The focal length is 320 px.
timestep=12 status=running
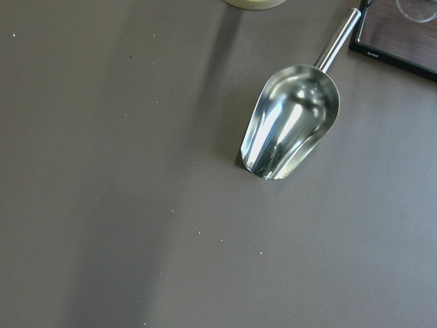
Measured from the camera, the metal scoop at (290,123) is 39.9 cm away.
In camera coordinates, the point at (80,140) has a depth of 39.0 cm.
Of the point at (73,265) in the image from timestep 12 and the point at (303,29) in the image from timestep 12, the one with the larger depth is the point at (303,29) in the image from timestep 12.
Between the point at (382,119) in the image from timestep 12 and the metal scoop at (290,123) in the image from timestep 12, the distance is 14.0 cm.
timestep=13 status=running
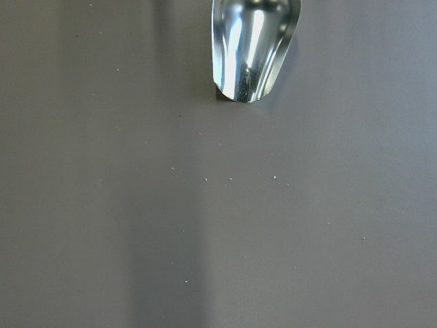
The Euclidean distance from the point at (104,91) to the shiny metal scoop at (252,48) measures 18.7 cm.
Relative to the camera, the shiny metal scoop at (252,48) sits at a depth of 36.1 cm.
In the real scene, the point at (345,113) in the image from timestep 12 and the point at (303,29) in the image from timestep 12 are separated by 13.2 cm, point to point.
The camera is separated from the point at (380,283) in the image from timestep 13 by 35.4 cm.
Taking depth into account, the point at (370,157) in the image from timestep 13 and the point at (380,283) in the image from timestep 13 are 14.4 cm apart.
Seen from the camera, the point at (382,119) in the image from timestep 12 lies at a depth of 43.7 cm.
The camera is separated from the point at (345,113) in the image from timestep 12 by 43.3 cm.
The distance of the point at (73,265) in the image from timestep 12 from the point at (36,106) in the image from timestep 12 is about 19.8 cm.
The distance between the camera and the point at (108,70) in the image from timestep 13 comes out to 39.2 cm.
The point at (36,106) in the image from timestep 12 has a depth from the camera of 39.1 cm.
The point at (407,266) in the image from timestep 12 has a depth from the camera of 40.9 cm.
